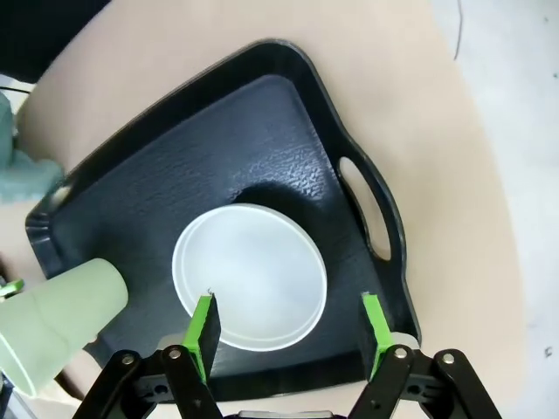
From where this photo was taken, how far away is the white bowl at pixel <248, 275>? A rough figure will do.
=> about 26 centimeters
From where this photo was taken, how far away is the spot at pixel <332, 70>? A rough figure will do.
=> about 22 centimeters
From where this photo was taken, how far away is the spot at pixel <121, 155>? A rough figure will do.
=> about 27 centimeters
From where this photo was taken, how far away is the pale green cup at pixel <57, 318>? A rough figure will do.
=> about 21 centimeters
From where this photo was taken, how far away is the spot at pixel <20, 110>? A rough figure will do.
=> about 30 centimeters
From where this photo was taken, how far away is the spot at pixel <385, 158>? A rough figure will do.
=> about 23 centimeters
